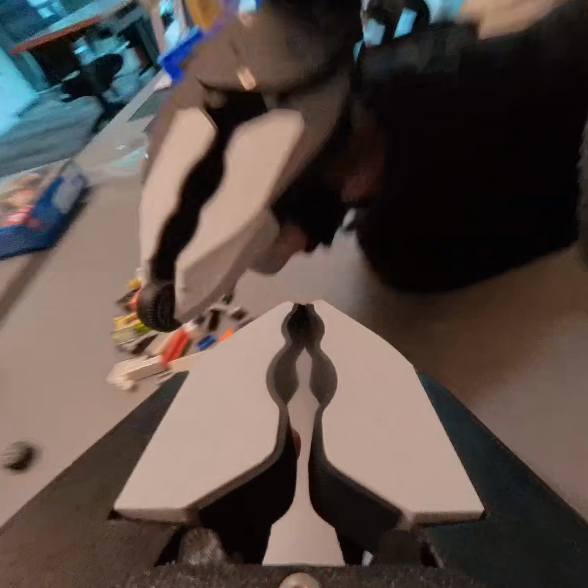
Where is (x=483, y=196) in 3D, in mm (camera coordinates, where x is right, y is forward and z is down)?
(134, 275, -66)

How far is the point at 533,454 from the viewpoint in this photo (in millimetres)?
172

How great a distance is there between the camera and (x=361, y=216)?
33.4 centimetres

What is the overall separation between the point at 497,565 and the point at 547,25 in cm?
25.8

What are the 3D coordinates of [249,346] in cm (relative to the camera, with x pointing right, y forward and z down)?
(-1.2, 10.2, 1.5)

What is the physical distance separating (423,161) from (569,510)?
23.1 centimetres

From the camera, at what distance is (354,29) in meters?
0.17

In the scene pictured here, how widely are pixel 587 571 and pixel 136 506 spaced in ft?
0.23

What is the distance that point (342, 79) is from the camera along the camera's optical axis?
0.16 metres

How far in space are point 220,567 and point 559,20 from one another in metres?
0.26

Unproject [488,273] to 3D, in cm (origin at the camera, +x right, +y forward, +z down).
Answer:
(13.2, 25.6, -1.1)

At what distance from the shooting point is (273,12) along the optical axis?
0.18 m

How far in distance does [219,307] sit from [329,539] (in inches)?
7.62

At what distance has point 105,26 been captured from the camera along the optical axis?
2.83 metres

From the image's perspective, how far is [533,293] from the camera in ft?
0.78

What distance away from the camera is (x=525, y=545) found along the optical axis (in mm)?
54

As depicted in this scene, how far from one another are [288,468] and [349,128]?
14.3cm

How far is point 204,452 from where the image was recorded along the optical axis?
7.0 centimetres
